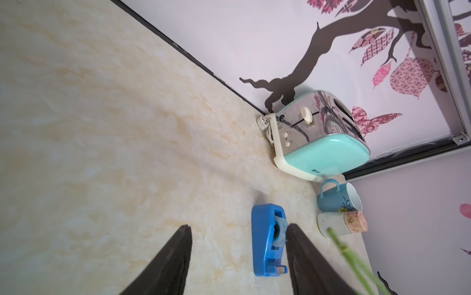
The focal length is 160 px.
**Determine if the end effector, advanced 11 inches along its pointing direction, would still be short of the blue dispenser.**
nope

**Along the tool's pointing axis, how far past the tip is the mint toaster?**
11.8 inches

**With respect to the gripper, is the mint toaster located on the left or on the right?**
right

**gripper to the blue dispenser: go left or go right?**
right

